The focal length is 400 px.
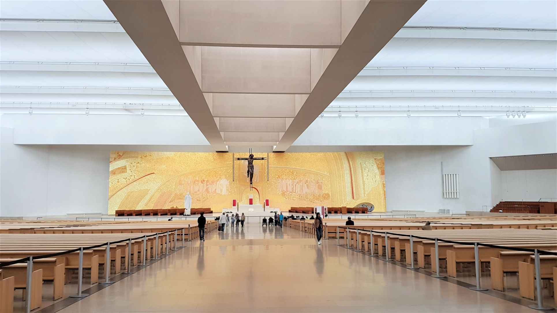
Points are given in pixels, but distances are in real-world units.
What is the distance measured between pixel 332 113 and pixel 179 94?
19792 millimetres

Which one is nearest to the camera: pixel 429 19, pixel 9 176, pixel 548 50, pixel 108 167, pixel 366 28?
pixel 366 28

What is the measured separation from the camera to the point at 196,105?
13.7 m

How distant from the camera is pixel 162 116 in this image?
30.0 m

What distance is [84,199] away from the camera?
31.7m

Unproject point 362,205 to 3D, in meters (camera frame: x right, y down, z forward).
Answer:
(7.04, 4.10, 33.59)

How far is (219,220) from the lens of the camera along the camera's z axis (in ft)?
77.9

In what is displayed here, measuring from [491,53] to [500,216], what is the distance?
1191 cm

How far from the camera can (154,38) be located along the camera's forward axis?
7863mm

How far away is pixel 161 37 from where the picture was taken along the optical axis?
7.74 metres

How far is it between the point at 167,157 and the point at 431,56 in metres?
22.7

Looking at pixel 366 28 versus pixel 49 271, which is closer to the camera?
pixel 49 271

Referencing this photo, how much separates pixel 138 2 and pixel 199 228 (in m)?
10.5

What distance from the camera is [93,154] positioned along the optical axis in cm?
3278

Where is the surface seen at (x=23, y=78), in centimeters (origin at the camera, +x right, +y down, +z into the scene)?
(-1293, -397, 2022)

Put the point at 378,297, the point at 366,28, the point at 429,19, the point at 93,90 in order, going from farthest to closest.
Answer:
the point at 93,90 → the point at 429,19 → the point at 366,28 → the point at 378,297

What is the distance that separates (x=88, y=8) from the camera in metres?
12.8

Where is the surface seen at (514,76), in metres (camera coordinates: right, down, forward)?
(11.65, -3.98, 19.72)

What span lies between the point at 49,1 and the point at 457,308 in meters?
13.7

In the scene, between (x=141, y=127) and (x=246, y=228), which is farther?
(x=141, y=127)

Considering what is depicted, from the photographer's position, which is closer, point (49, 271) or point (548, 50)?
point (49, 271)

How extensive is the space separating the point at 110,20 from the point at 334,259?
10.7 meters

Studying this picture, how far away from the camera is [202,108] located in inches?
562
